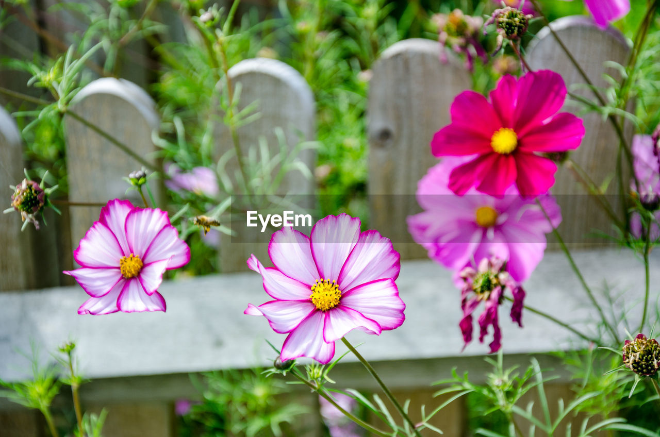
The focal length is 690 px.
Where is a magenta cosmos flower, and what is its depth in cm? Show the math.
Location: (328, 286)
Edge pixels: (245, 313), (398, 255)
Span in the image = sqrt((398 - 245)^2 + (313 - 255)^2) = 164 px
True span ≈ 7.4 cm
Distance from the camera = focal length * true span / span in the image = 690 * 7.4 / 164 = 31.1 cm
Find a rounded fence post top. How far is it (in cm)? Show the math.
Location: (575, 23)
Edge pixels: (539, 31), (616, 28)
Span in the image = sqrt((616 - 539)^2 + (31 - 28)^2) = 77 px
True span ≈ 6.4 cm
Distance from the camera = focal length * true span / span in the image = 690 * 6.4 / 77 = 57.4 cm
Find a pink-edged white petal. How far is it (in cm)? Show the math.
Location: (280, 282)
Edge pixels: (247, 263), (308, 299)
Span in the image = sqrt((308 - 247)^2 + (299 - 263)^2) = 71 px
True span ≈ 3.1 cm
Distance from the camera = focal length * true span / span in the image = 690 * 3.1 / 71 = 30.1 cm
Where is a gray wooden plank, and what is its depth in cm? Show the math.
Location: (594, 124)
Edge pixels: (578, 16), (590, 246)
Span in the image = sqrt((590 - 578)^2 + (246 - 16)^2) = 230 px
True span ≈ 20.3 cm
Distance from the camera = focal length * true span / span in the image = 690 * 20.3 / 230 = 60.9 cm
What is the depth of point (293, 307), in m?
0.309
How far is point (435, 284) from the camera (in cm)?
61.2
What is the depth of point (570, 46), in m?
0.570
